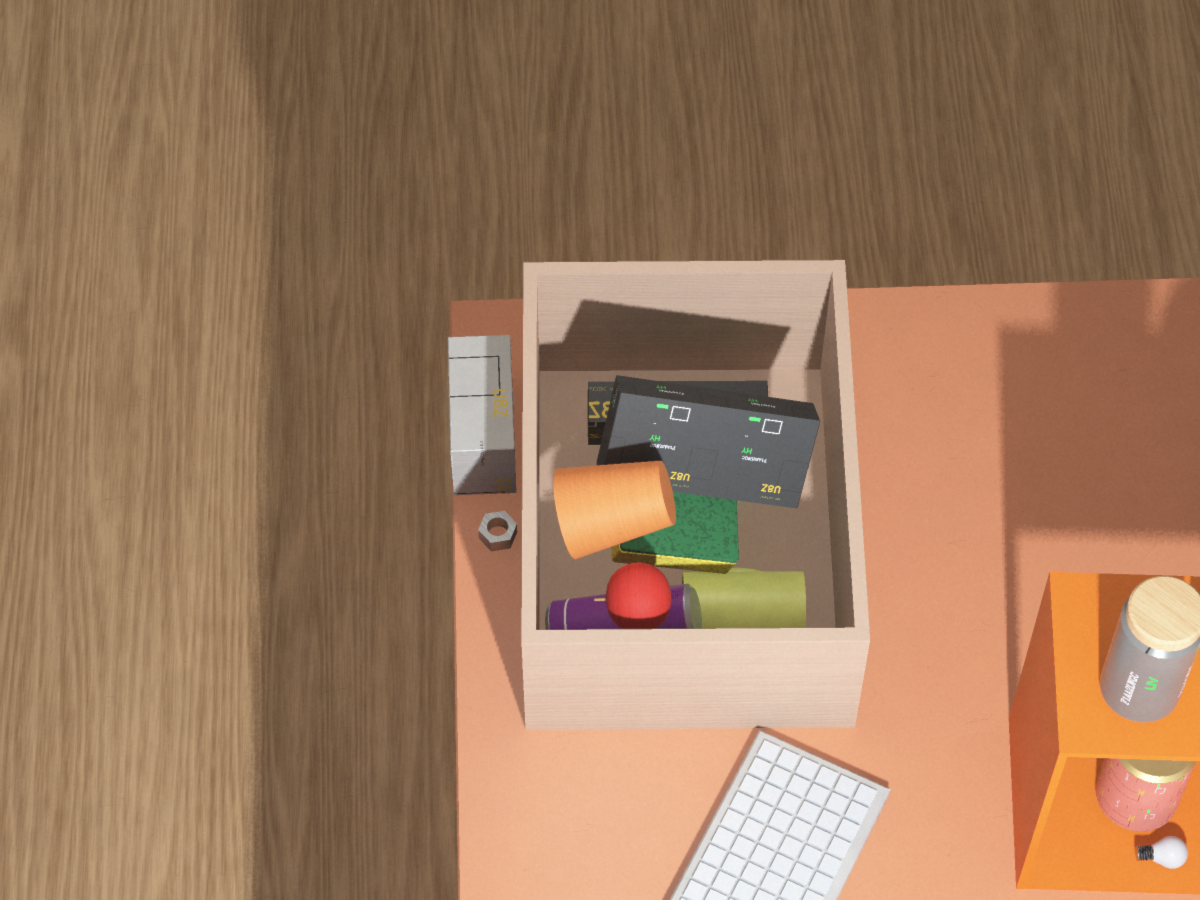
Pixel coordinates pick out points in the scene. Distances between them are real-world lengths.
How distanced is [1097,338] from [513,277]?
1069mm

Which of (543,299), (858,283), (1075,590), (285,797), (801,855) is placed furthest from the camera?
(858,283)

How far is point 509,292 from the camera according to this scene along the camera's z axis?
3.706 m

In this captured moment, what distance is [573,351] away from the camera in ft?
9.151

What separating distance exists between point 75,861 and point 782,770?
106.1 centimetres

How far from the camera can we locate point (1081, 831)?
100.77 inches

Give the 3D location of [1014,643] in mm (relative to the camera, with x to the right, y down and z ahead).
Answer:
(384, 179, 2666)

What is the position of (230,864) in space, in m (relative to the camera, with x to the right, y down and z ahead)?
(-0.423, 0.474, 3.290)

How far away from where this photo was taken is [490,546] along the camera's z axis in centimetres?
270.8

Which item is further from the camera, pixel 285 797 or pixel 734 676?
pixel 285 797

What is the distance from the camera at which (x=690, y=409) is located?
255.8 centimetres

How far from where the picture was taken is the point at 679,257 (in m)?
3.735

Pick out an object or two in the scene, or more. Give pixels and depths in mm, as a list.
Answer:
- bulb [1164, 852]: 2522 mm
- box [712, 439]: 2573 mm

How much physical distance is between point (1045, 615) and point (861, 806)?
10.83 inches

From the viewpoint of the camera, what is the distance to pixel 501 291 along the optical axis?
370.7 cm

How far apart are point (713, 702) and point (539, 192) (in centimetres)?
135.2

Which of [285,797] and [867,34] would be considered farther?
[867,34]

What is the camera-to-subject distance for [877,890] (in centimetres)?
253.7
